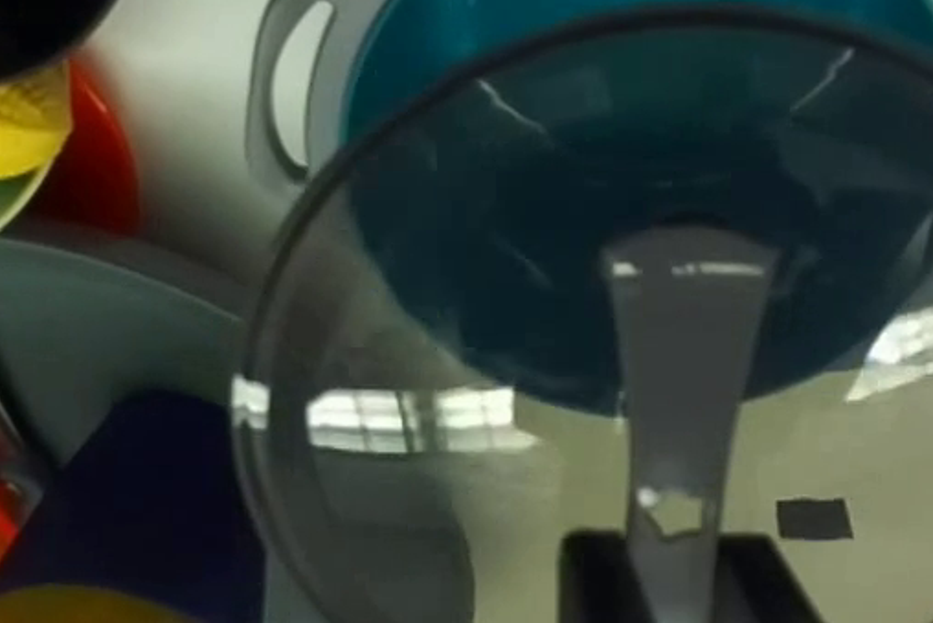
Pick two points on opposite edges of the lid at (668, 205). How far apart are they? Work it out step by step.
Actual span ≈ 6.2 cm
Endpoints: (656, 11), (689, 543)
Span in the image = √((689 − 656)² + (543 − 11)²) = 533 px
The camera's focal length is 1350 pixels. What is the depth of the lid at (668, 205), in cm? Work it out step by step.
Depth = focal length × actual span / span in the image = 1350 × 6.2 / 533 = 15.7 cm
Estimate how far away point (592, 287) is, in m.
0.158
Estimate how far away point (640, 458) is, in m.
0.160
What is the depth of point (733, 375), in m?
0.153
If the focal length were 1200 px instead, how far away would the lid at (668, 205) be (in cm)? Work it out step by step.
Depth = focal length × actual span / span in the image = 1200 × 6.2 / 533 = 14.0 cm
